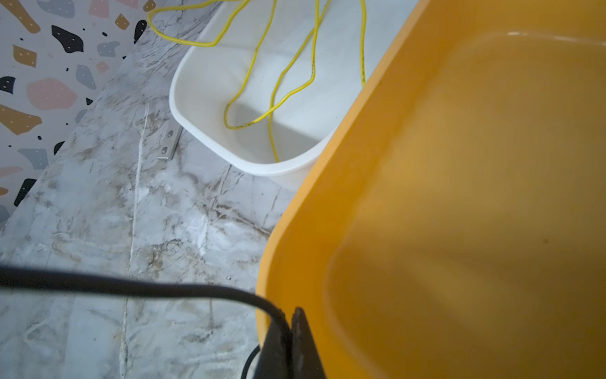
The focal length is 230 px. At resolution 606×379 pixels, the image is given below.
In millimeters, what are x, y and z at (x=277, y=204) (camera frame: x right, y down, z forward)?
(-21, 11, 192)

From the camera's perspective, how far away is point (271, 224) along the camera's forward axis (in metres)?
0.19

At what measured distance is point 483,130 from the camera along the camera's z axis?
14.4cm

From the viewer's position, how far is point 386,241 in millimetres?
145

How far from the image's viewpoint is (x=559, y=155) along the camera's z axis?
0.13 metres

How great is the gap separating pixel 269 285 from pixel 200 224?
0.14 meters

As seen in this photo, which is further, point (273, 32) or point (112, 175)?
point (112, 175)

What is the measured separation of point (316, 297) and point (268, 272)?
2.12 inches

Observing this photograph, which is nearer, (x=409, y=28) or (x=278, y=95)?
(x=409, y=28)

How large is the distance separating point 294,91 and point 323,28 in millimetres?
70

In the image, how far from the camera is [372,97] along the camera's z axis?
0.12 m

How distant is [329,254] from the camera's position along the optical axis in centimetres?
15.0

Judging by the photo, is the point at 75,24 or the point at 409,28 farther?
the point at 75,24

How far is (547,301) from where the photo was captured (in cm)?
11.8

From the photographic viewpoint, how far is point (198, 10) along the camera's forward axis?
0.35 meters

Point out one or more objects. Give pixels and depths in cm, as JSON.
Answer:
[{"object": "orange-yellow plastic tub", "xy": [321, 182], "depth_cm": 11.3}]

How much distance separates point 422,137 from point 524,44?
2.97 inches

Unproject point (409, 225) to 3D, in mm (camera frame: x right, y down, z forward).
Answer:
(62, 20, 143)
